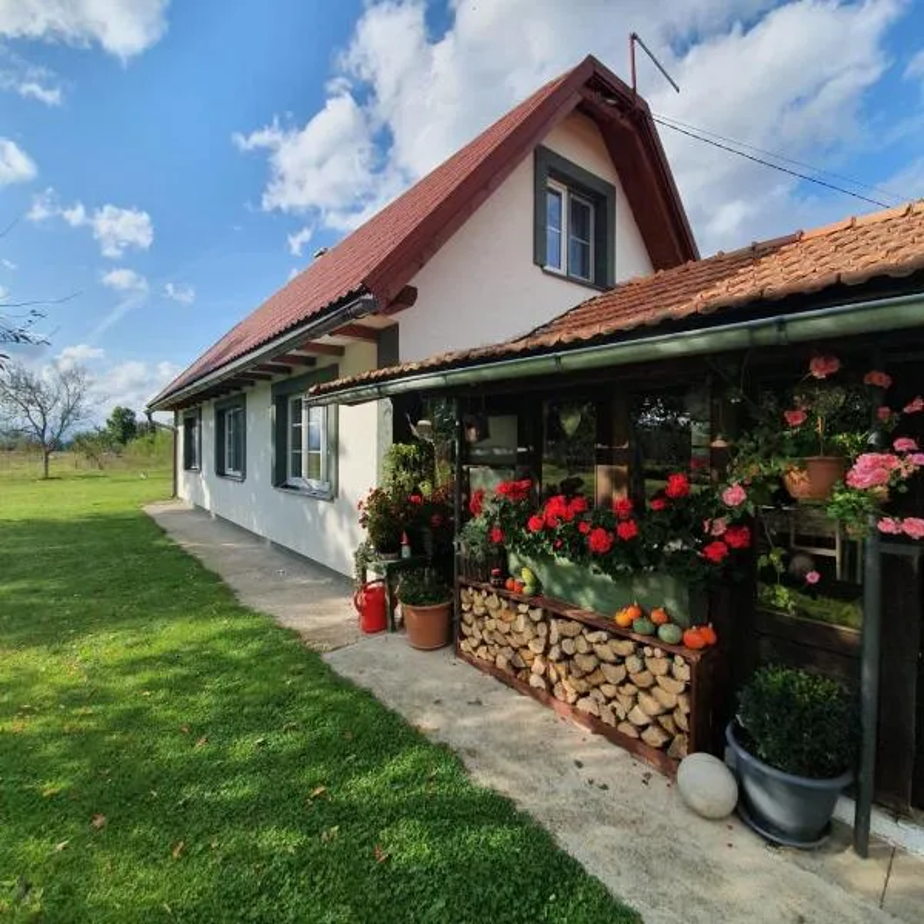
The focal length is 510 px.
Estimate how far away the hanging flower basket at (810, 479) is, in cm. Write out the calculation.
Edges: (782, 478), (842, 478)
True size ≈ 28.0 cm
Size in pixels = 842 - 782 = 60 px
Depth = focal length × true size / size in pixels = 510 × 28.0 / 60 = 238.0 cm
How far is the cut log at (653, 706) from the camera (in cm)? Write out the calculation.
Edges: (639, 693), (658, 715)
True size ≈ 18.3 cm
Size in pixels = √((658 - 639)² + (715 - 693)²) = 29 px
Depth = focal length × true size / size in pixels = 510 × 18.3 / 29 = 321.8 cm
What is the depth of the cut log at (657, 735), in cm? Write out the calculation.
Edges: (646, 728), (664, 747)
True size ≈ 15.7 cm
Size in pixels = √((664 - 646)² + (747 - 728)²) = 26 px
Depth = focal length × true size / size in pixels = 510 × 15.7 / 26 = 308.0 cm
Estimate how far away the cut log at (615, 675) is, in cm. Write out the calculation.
Edges: (602, 674), (627, 674)
True size ≈ 16.7 cm
Size in pixels = 627 - 602 = 25 px
Depth = focal length × true size / size in pixels = 510 × 16.7 / 25 = 340.7 cm
